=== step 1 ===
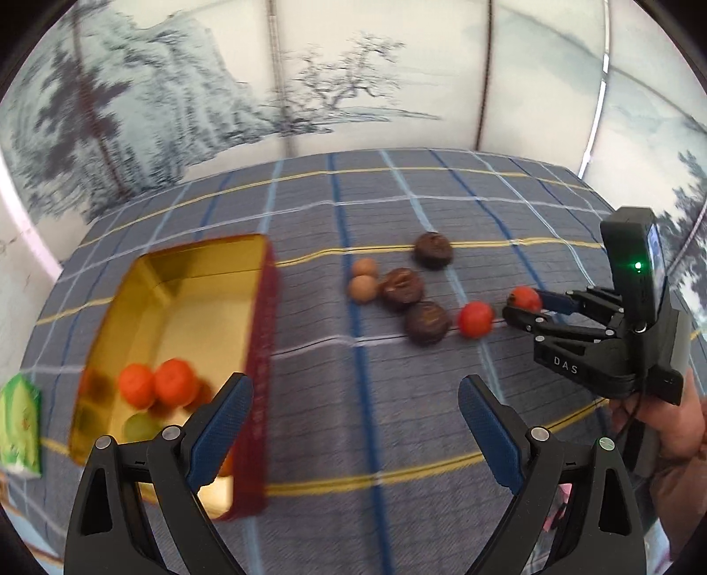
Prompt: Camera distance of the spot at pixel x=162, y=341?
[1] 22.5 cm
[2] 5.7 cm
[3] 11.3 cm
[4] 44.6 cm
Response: [1] 22.5 cm

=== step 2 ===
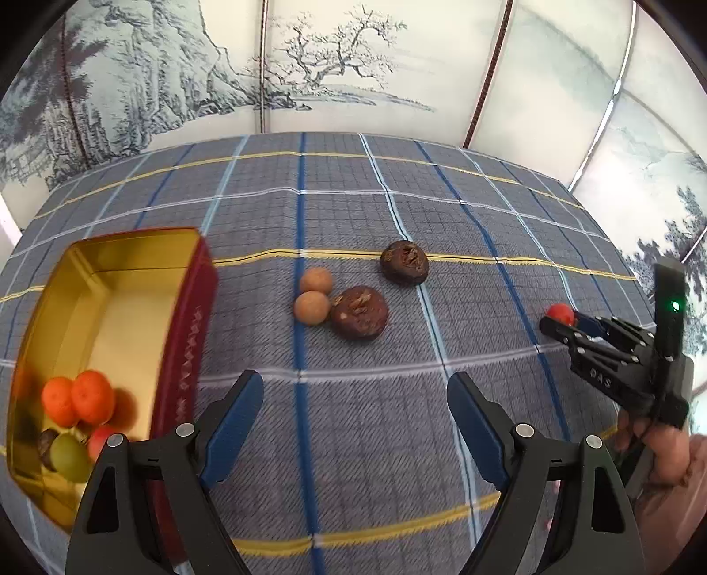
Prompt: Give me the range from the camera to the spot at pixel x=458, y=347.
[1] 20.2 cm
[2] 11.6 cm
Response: [1] 20.2 cm

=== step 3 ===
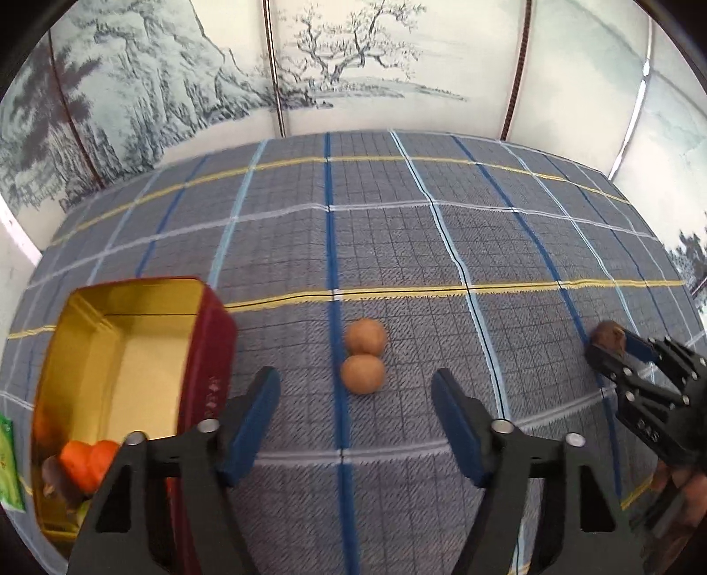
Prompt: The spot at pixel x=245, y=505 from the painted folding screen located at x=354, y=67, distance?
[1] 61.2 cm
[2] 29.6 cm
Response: [1] 61.2 cm

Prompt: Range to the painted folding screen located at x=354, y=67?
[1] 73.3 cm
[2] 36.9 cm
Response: [2] 36.9 cm

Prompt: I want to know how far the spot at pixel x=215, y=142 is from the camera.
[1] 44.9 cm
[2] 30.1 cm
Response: [1] 44.9 cm

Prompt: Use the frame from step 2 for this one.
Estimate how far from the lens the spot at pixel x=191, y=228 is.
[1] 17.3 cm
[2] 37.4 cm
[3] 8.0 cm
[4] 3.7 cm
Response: [1] 17.3 cm

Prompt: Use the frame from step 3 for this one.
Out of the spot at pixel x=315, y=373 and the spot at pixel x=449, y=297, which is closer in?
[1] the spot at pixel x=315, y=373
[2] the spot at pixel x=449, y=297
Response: [1] the spot at pixel x=315, y=373

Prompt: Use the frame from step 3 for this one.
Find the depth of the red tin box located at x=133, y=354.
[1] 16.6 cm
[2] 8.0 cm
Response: [1] 16.6 cm

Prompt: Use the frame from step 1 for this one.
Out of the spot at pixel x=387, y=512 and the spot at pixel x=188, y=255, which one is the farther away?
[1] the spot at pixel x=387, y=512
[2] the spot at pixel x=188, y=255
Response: [2] the spot at pixel x=188, y=255

